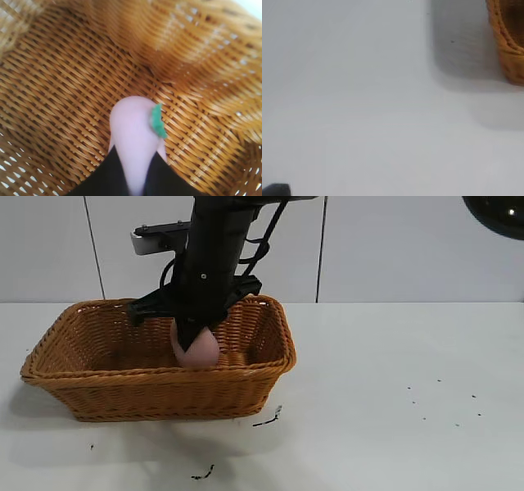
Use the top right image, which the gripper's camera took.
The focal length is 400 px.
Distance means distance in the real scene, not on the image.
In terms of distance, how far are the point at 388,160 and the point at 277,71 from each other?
0.534 feet

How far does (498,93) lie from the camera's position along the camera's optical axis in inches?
16.60

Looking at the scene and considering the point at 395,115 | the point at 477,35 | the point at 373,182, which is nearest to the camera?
the point at 373,182

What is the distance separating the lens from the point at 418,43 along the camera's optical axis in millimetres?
471

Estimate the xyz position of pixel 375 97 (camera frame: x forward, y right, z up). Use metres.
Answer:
(0.420, -0.017, 0.000)

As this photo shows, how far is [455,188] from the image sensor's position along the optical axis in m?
0.35

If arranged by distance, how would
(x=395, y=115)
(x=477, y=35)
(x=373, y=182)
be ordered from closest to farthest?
(x=373, y=182) → (x=395, y=115) → (x=477, y=35)

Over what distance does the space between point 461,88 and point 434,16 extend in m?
0.12

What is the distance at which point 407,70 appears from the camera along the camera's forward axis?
1.457 ft

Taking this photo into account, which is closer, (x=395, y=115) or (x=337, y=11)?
(x=395, y=115)

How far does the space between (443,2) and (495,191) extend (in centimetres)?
26.7

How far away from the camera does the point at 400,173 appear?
0.36 m

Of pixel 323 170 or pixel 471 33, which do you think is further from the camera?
pixel 471 33

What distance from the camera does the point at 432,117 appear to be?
1.323 ft

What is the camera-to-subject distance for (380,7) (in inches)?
20.12

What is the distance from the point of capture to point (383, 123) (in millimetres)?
400

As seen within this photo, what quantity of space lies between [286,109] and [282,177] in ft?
0.25

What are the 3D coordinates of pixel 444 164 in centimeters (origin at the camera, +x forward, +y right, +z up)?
(36.8, 4.8, -6.3)

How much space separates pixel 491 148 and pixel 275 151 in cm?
20.3

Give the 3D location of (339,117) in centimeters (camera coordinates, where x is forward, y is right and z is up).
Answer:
(40.6, -5.3, -1.9)

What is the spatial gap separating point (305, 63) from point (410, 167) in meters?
0.17

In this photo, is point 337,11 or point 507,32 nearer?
point 507,32

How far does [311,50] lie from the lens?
46.4 centimetres
